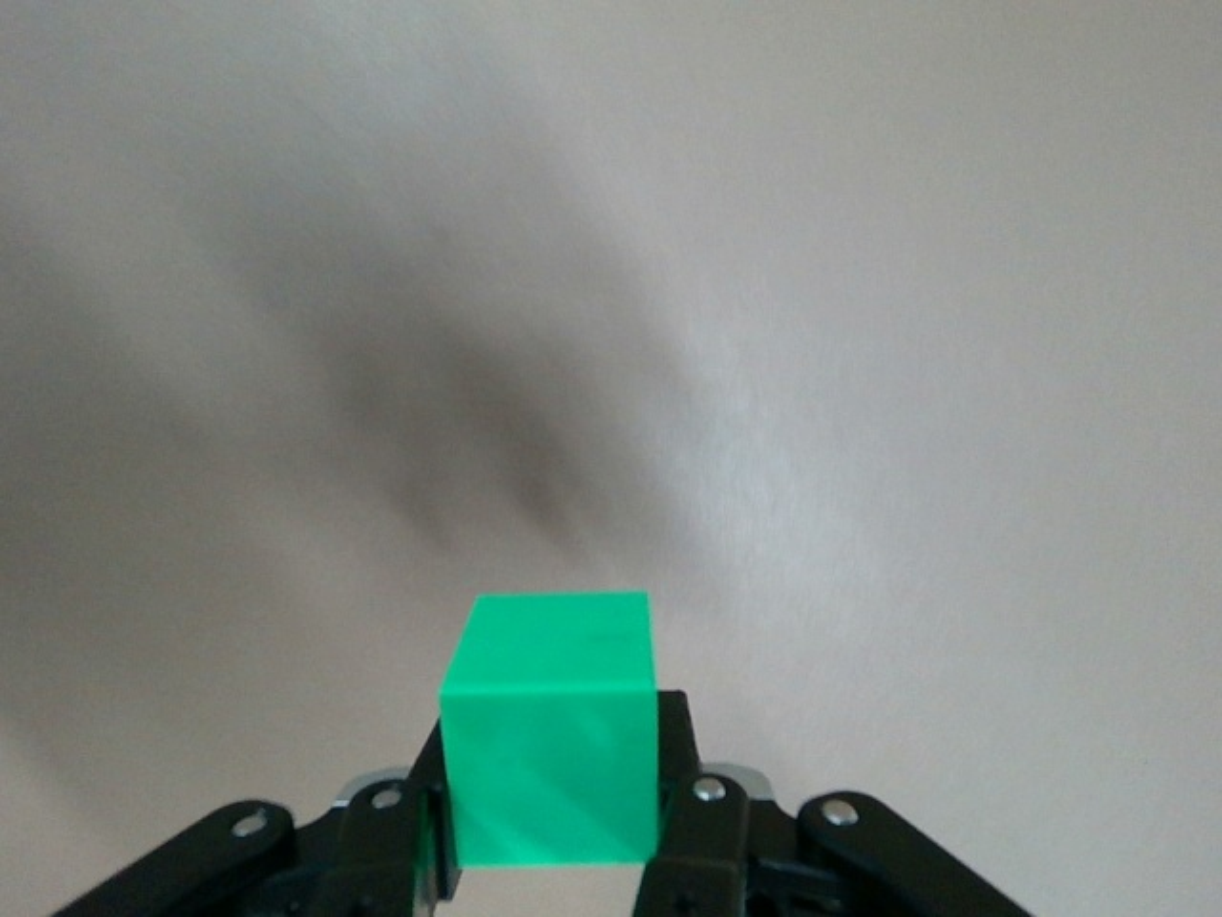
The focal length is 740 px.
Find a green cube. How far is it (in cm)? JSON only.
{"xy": [548, 688], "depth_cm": 12.0}
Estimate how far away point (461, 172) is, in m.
0.236
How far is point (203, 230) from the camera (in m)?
0.238
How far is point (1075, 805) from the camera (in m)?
0.261
